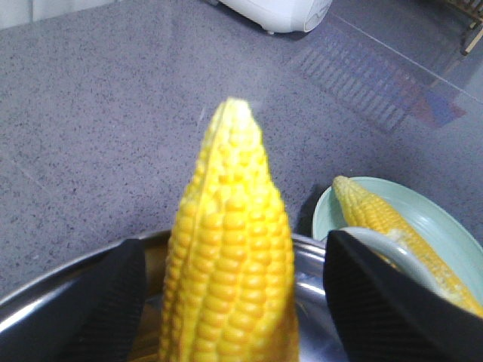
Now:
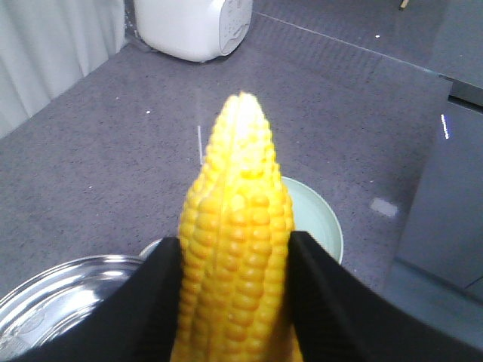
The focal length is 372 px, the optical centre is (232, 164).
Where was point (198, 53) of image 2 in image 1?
[277, 18]
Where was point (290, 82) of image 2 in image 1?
[373, 85]
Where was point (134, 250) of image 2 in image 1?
hidden
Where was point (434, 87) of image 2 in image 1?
out of view
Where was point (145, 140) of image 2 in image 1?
[205, 97]
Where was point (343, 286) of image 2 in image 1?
on the gripper
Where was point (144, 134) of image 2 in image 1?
[203, 89]
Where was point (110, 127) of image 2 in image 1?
[156, 67]
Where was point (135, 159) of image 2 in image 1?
[193, 117]
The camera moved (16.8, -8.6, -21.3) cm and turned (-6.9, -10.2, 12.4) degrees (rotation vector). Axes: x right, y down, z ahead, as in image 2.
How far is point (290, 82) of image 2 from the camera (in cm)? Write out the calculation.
Same point in image 1: (373, 85)
Lens distortion: small
With the camera's turn undone = (373, 85) rotated by (6.9, 10.2, -12.4) degrees = (433, -13)
Parallax in x = 433 − 290 = 143 px
Pixels from centre = 433 − 232 = 201 px
Depth = (focal length × move right − pixels from centre × move ahead) / parallax = (372 × 16.8 − 201 × (-21.3)) / 143 = (6249.6 − (-4281.3)) / 143 = 10530.9 / 143 = 73.6 cm
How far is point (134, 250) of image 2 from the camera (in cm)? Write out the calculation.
Same point in image 1: hidden, so can't triangulate
Depth ≈ 50.2 cm
